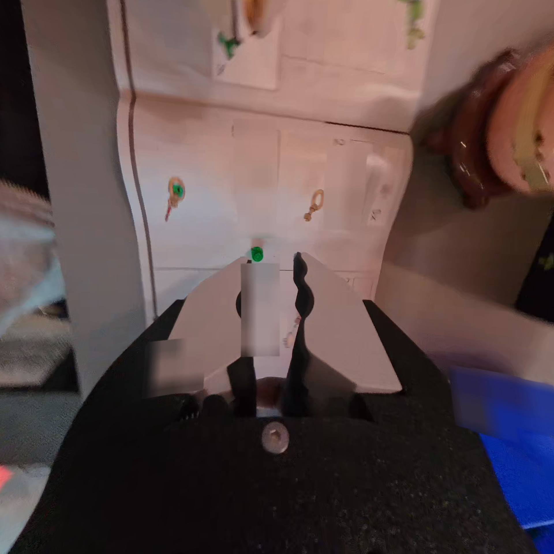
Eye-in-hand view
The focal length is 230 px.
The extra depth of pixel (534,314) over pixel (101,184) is 7.2 cm.
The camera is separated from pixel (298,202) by 15.9 cm.
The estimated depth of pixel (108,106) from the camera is 12.6 cm.
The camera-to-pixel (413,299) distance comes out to 20.2 cm.
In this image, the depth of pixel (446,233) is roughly 18.8 cm.
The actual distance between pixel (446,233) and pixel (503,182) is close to 4.6 cm.
